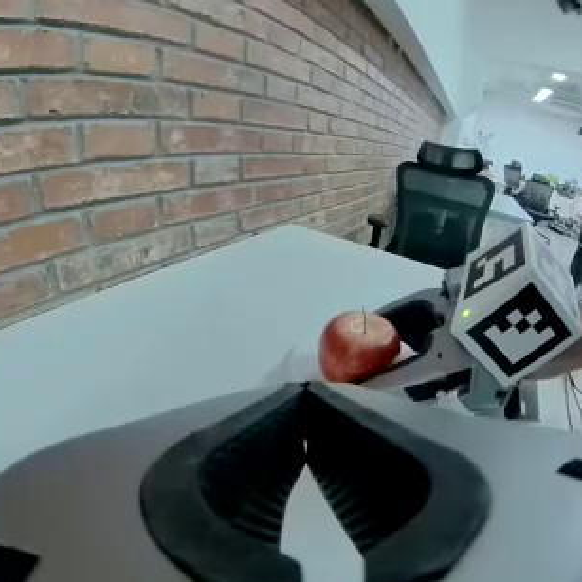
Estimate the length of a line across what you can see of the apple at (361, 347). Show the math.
True size ~ 7.3 cm
Opposite edges: (319, 347), (400, 347)
Size in pixels = 400 - 319 = 81 px
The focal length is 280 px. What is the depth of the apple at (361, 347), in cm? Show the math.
Distance from the camera = focal length * true size / size in pixels = 280 * 7.3 / 81 = 25.2 cm
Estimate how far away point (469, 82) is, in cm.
257.4
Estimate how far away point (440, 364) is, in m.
0.20
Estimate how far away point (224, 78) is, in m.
0.46
